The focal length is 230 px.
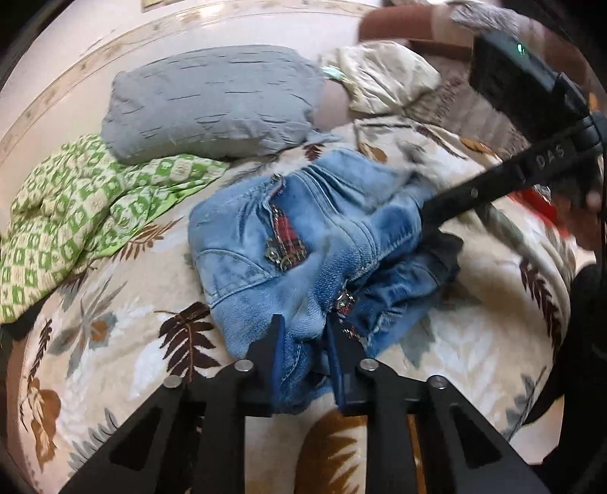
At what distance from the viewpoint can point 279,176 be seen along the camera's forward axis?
227 mm

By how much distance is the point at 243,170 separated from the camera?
0.454m

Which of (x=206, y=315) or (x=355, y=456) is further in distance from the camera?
(x=206, y=315)

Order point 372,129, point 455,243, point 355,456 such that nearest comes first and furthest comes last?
point 355,456 → point 455,243 → point 372,129

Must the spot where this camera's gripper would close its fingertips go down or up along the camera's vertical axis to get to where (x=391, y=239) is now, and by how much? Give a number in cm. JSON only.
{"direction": "up", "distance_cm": 4.8}

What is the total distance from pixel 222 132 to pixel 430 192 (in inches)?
16.63

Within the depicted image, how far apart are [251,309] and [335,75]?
0.771 metres

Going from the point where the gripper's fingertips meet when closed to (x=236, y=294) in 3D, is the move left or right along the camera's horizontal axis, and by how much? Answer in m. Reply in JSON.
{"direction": "left", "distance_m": 0.044}

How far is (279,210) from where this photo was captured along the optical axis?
7.92 inches

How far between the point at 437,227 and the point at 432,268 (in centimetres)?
2.9

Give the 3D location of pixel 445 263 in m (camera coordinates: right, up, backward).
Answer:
(0.104, -0.002, -0.146)

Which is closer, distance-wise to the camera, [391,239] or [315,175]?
[391,239]

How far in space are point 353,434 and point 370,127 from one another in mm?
707

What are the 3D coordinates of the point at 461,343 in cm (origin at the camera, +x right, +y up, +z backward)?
(13.3, -6.8, -15.2)

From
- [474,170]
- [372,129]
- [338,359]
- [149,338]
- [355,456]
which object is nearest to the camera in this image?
[338,359]

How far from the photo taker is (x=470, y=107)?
0.420m

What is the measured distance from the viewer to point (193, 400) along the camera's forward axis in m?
0.062

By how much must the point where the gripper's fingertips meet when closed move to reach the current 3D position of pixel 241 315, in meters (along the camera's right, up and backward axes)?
(-0.039, 0.000, -0.013)

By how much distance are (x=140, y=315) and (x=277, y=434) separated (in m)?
0.198

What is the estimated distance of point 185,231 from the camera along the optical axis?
1.067 ft

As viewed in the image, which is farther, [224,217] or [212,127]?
[212,127]

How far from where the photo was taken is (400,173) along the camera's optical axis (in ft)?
0.620

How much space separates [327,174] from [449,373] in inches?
8.33

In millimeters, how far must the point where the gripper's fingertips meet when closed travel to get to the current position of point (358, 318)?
37

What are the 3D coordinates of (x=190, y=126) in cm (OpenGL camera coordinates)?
(-23.1, 27.8, -38.1)

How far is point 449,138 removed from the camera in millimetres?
466

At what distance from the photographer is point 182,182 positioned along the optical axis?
1.413ft
